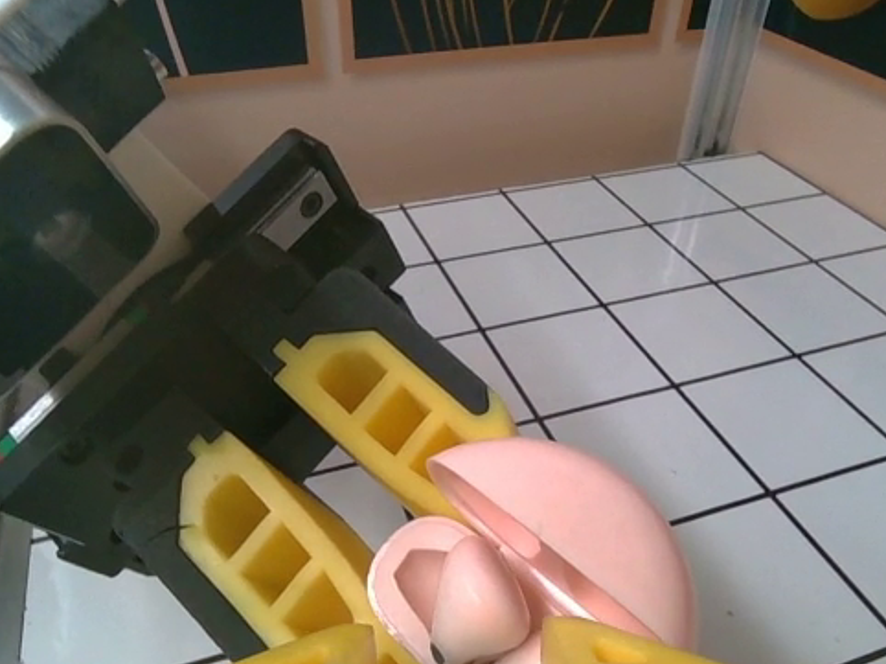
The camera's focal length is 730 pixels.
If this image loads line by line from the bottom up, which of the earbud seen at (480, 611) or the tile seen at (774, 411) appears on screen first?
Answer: the earbud
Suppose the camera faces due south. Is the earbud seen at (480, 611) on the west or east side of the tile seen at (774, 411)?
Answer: east
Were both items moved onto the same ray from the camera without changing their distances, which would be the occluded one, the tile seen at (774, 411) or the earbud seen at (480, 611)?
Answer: the tile
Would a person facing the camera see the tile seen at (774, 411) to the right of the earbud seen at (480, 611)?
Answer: no
